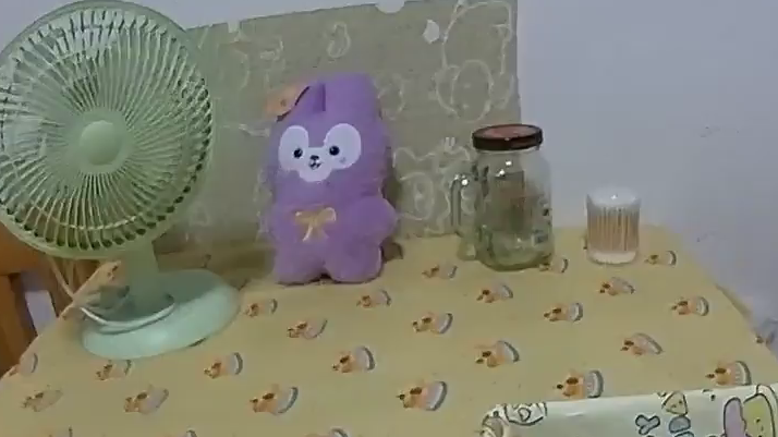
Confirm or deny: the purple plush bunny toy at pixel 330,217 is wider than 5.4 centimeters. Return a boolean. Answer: true
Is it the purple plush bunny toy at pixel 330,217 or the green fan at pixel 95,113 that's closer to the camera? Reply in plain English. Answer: Comparing the purple plush bunny toy at pixel 330,217 and the green fan at pixel 95,113, the smaller distance from the camera belongs to the green fan.
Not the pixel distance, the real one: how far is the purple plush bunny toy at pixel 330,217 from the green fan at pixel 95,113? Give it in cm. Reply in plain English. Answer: Taking depth into account, the purple plush bunny toy at pixel 330,217 and the green fan at pixel 95,113 are 27.3 centimeters apart.
